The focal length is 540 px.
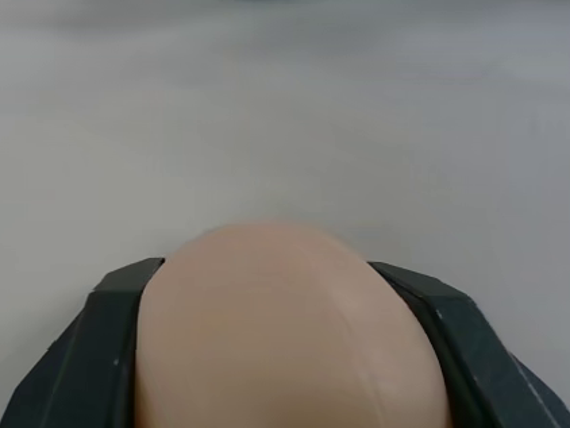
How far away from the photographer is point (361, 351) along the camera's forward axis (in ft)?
0.207

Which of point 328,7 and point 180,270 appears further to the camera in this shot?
point 328,7

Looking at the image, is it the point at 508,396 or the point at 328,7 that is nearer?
the point at 508,396

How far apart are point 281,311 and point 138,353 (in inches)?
0.76

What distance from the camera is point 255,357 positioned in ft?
0.204

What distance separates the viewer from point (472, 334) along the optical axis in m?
0.071

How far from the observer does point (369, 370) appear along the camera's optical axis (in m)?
0.062

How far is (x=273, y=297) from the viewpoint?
0.220 feet

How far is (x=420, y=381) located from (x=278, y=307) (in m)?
0.019

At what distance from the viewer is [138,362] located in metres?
0.065

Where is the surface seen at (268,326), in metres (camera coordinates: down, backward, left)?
(0.014, -0.064, 0.002)

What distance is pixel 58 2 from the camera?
15.5 centimetres

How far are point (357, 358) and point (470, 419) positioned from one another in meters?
0.014

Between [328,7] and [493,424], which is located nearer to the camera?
[493,424]

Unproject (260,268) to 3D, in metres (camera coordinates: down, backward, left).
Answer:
(0.007, -0.071, 0.003)

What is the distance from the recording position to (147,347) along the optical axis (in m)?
0.066

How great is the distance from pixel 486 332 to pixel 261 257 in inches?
1.23

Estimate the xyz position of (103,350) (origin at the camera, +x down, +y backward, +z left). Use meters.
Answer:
(0.017, -0.063, 0.023)

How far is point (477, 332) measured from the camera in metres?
0.072

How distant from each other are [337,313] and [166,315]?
22 mm
